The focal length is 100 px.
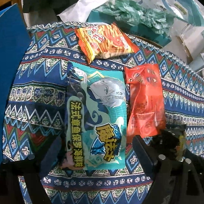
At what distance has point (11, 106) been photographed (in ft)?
0.413

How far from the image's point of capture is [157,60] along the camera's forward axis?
0.680 feet

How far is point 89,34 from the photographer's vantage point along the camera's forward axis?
140 millimetres

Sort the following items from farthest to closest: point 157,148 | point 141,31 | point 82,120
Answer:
1. point 141,31
2. point 157,148
3. point 82,120

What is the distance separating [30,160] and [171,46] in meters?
0.607

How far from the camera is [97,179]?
128mm

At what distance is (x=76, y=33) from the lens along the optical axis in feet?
0.494

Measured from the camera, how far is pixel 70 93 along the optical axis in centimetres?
12.9

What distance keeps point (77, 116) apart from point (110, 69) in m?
0.105

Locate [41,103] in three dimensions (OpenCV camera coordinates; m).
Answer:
(-0.084, 0.002, 0.125)

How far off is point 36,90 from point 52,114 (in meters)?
0.045

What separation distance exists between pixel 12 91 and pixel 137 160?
0.856ft

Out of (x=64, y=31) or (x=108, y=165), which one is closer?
(x=108, y=165)

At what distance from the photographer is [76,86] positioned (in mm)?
136

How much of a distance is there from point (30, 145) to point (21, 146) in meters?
0.018

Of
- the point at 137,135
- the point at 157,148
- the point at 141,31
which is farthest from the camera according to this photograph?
the point at 141,31

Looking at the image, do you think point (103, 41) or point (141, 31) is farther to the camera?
point (141, 31)

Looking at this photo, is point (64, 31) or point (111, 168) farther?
point (64, 31)

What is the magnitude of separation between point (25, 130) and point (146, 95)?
19.1 cm

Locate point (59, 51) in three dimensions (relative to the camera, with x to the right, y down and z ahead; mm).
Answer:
(-72, -89, 150)

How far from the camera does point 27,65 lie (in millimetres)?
147

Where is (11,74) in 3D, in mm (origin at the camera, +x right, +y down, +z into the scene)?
(-161, -54, 126)

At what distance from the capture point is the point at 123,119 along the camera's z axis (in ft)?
0.460
